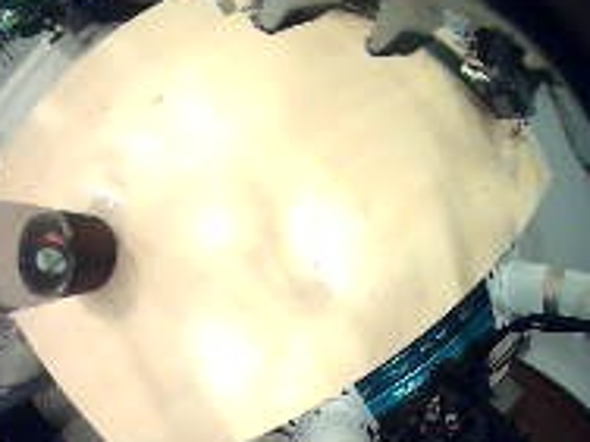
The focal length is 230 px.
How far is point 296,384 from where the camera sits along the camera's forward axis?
0.911 ft

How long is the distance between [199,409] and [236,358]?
10.9 centimetres

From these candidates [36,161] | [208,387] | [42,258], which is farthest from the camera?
[36,161]

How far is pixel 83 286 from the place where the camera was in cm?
21.1

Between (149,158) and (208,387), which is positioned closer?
(208,387)

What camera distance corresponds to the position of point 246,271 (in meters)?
0.295

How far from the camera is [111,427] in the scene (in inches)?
8.13

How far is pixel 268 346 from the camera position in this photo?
28.1cm

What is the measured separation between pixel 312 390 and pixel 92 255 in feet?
1.162

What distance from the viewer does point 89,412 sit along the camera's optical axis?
0.672ft

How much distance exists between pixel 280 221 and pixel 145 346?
0.262m

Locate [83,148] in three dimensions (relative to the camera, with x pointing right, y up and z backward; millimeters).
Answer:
(-312, 154, -295)

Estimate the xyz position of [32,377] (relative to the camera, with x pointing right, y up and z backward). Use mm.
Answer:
(-1112, -557, -423)

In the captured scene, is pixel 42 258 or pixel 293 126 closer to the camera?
pixel 42 258

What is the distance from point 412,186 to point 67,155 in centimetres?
52.6

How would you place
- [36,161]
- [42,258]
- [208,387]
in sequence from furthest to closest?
[36,161] > [208,387] > [42,258]

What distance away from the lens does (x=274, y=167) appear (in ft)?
1.063

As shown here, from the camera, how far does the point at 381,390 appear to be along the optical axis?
0.349m

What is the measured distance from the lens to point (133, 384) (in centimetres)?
23.6

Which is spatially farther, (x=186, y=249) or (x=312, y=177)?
(x=312, y=177)

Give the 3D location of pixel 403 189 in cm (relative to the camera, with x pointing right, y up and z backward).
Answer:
(15.1, 5.2, -34.6)

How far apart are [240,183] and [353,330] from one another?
245 mm

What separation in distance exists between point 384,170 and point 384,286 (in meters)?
0.157
